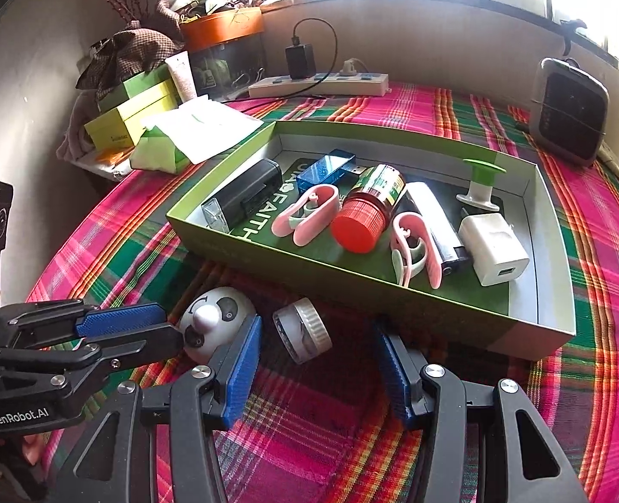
What's the range from the camera to pixel (347, 439)? In inches, please. Leave out the unit.
3.7

Please tell me the depth of pixel (418, 289) as seen from the camera. In inches, please. Leave out the unit.
5.3

From the camera's point of view, is pixel (284, 200) or pixel (115, 337) farther away?
pixel (284, 200)

Quick one: depth of pixel (241, 37)? In inches, please. Leave out the unit.
18.1

